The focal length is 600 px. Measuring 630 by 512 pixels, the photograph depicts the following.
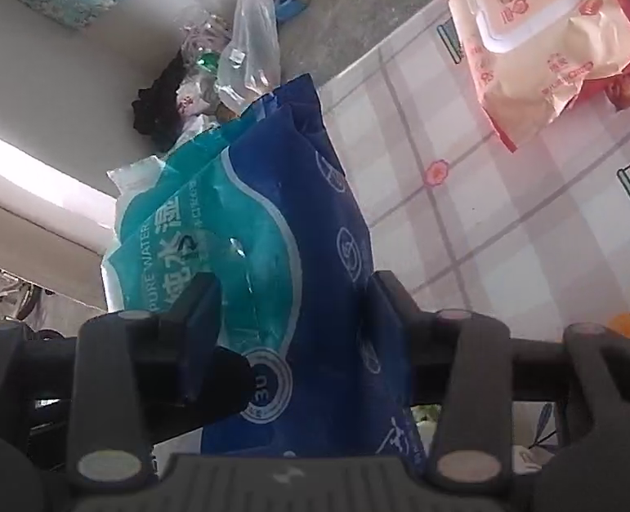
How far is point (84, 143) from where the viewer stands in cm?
172.9

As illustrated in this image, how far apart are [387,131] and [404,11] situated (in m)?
0.990

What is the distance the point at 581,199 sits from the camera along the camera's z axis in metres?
0.327

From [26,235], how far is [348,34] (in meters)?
1.143

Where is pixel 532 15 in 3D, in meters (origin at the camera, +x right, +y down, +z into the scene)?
(0.130, -0.137, 0.324)

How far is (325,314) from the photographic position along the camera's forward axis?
0.129 m

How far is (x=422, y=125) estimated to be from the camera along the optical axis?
0.452 m

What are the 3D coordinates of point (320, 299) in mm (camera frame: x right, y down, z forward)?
(1, 9, 129)

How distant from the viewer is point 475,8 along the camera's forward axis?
1.191ft

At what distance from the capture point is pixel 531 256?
1.126 ft

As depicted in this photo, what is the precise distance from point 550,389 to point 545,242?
271 mm

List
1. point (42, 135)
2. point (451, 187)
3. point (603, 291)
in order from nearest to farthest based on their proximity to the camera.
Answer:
point (603, 291), point (451, 187), point (42, 135)

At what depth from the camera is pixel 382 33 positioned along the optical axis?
1.368m

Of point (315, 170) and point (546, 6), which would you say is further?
point (546, 6)

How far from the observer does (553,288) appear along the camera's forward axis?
12.81 inches

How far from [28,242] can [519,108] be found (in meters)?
1.751

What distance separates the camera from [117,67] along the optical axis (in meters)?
1.960

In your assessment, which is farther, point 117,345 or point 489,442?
point 117,345

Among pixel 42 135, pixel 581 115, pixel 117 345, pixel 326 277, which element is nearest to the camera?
pixel 117 345

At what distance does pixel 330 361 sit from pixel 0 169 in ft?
5.639

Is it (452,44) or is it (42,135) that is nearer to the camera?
(452,44)

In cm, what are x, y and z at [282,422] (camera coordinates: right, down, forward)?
(-0.6, 3.5, 12.5)

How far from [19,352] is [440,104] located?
408 millimetres
